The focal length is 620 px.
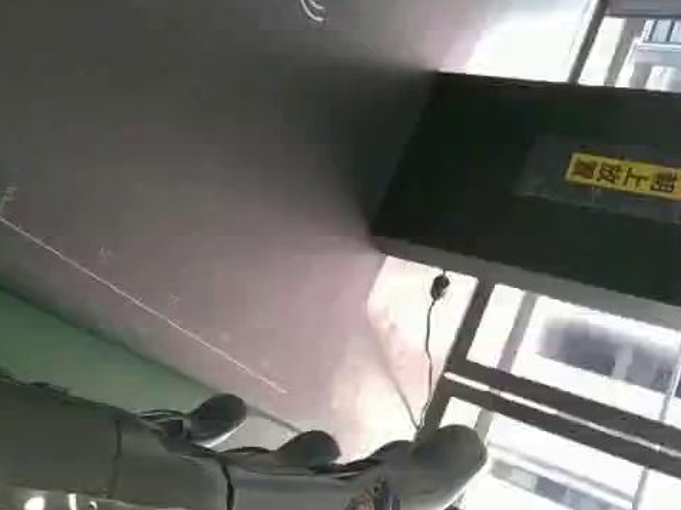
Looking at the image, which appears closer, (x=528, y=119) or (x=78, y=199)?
(x=78, y=199)

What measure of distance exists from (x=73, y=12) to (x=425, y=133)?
0.980 feet

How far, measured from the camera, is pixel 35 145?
21.0cm

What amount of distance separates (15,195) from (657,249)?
342 millimetres

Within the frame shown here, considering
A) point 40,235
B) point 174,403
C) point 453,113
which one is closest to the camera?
point 40,235

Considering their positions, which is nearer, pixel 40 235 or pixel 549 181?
pixel 40 235

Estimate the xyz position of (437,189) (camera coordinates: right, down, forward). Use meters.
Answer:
(0.069, -0.046, 0.447)

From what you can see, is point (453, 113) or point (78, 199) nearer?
point (78, 199)

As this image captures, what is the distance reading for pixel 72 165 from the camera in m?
0.22

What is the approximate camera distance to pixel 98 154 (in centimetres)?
23.3

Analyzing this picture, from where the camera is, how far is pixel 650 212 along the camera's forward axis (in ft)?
1.26

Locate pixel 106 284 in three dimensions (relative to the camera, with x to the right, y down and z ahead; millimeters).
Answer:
(-98, 12, 255)

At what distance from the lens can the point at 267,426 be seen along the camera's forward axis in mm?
419

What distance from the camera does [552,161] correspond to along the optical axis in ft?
1.38

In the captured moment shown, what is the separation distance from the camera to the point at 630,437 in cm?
242.8

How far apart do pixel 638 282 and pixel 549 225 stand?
6.4 centimetres

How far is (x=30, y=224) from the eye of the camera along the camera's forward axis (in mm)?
217

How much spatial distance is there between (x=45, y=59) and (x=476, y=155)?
1.010ft

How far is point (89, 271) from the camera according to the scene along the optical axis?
0.24 m

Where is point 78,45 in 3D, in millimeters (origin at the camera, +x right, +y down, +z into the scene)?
(-91, -73, 215)

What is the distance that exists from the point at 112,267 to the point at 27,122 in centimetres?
7.0

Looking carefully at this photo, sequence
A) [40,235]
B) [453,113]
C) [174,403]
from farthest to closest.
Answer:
[453,113], [174,403], [40,235]

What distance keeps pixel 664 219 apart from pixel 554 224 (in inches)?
2.47
